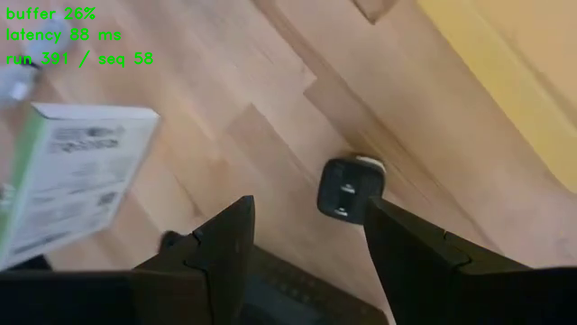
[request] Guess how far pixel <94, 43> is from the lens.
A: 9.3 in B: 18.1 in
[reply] A
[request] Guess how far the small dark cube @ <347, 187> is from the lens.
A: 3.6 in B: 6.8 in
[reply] B
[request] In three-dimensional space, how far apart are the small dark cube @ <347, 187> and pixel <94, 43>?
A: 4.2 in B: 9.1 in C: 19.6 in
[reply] B
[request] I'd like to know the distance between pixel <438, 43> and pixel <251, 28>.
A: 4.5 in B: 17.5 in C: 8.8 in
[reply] A
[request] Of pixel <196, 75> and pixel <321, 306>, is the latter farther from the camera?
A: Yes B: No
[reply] B
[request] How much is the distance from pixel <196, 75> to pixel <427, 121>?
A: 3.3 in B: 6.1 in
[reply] B
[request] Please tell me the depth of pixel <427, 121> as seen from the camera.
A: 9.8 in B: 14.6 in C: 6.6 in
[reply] C
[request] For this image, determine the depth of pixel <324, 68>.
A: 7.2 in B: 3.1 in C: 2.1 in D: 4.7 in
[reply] A
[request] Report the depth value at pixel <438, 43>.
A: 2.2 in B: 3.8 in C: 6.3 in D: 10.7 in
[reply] C
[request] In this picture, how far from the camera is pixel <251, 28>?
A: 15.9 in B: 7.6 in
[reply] B
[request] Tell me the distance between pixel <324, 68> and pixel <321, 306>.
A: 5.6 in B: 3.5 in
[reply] A
